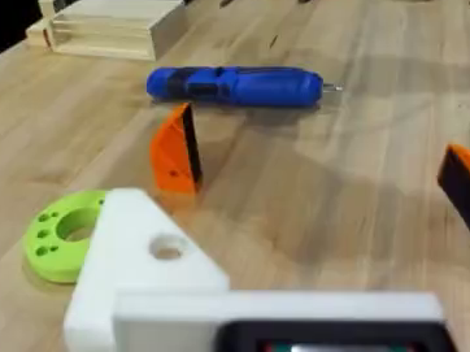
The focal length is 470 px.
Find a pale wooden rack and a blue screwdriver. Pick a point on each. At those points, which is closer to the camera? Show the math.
Pale wooden rack: pixel (113, 25), depth ≈ 69.4 cm
Blue screwdriver: pixel (236, 86), depth ≈ 52.6 cm
Depths: 52.6 < 69.4
Closer: blue screwdriver
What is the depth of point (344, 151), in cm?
46.3
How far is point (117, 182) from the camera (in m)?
0.454
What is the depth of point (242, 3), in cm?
85.0
